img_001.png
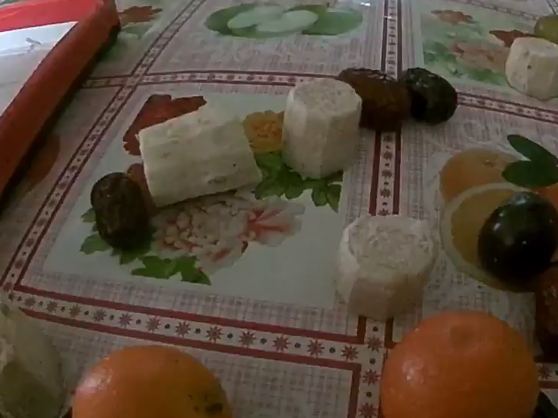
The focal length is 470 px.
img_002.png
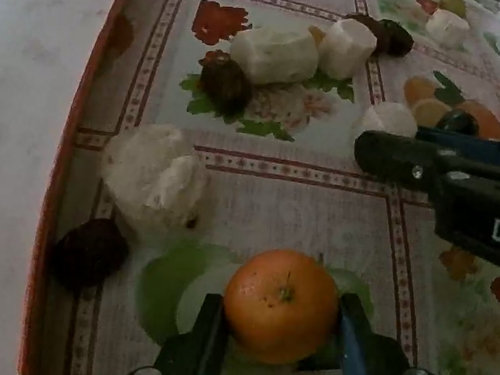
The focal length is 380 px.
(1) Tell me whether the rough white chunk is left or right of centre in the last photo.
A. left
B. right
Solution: A.
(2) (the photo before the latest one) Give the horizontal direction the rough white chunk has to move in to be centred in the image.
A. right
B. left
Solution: B.
